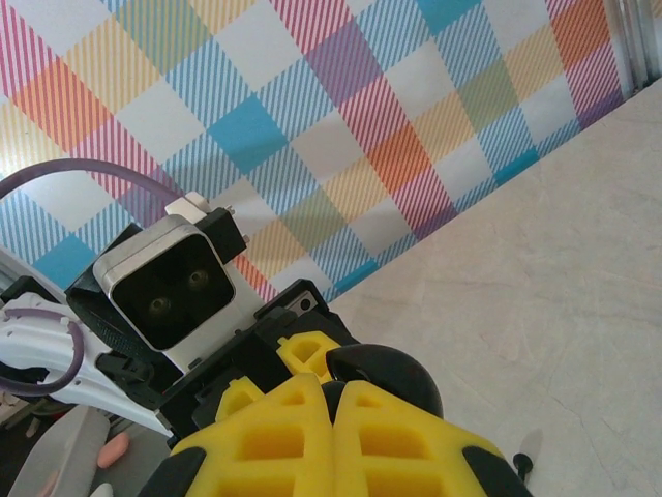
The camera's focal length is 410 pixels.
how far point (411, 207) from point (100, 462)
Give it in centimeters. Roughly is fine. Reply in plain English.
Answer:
It's about 71 cm.
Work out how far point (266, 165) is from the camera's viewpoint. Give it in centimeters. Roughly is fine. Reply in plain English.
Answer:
Close to 63 cm.
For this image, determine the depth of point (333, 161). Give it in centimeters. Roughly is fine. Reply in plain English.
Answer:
65 cm or so.
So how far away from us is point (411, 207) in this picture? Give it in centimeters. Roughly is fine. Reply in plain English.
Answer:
I'd estimate 72 cm.
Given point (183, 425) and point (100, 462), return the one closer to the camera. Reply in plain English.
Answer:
Point (183, 425) is closest.
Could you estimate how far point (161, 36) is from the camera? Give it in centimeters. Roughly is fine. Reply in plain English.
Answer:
Somewhere near 53 cm.
